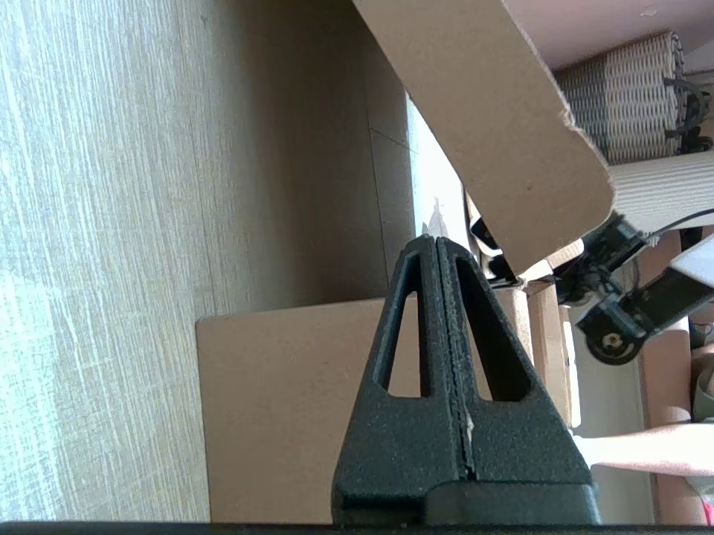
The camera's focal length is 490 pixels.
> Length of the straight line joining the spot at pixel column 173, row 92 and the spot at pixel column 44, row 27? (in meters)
0.053 metres
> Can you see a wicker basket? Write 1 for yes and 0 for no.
1
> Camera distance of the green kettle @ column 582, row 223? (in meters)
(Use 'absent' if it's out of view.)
absent
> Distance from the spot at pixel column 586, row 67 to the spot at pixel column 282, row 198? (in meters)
1.156 metres
